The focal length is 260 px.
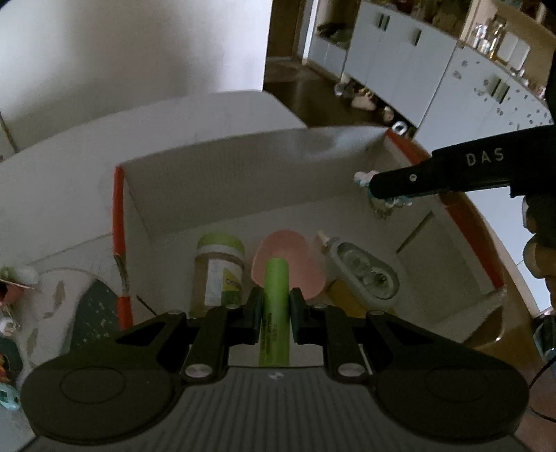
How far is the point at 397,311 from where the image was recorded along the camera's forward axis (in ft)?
0.804

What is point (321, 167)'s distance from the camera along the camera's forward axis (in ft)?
0.875

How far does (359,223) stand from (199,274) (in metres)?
0.192

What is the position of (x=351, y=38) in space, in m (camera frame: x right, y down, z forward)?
(0.671, -1.711, 1.764)

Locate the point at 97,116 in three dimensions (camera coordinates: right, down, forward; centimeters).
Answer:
(-76.8, -49.7, 85.0)

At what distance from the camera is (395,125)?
1.741 meters

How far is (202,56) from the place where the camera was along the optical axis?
2.901 ft

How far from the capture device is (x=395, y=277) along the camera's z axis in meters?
0.217

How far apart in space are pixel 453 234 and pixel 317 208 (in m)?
0.157

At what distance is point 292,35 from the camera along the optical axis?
2.235 meters

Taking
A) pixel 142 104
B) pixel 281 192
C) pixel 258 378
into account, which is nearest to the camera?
pixel 258 378

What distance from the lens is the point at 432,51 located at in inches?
46.59

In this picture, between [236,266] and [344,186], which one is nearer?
[236,266]

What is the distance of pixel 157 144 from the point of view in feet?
1.148

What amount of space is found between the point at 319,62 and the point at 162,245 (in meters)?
2.756

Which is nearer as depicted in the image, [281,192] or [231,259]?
[231,259]

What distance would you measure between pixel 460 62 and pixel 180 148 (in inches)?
70.64

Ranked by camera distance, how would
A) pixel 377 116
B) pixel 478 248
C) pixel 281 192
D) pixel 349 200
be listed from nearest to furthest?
1. pixel 478 248
2. pixel 281 192
3. pixel 349 200
4. pixel 377 116

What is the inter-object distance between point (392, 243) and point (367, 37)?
2171 millimetres

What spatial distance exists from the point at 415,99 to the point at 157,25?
1.681 meters

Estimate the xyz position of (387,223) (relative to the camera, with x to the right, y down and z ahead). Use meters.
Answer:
(0.132, -0.010, 0.286)

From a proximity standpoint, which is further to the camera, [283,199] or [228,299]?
[283,199]

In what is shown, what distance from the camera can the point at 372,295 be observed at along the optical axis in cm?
20.2
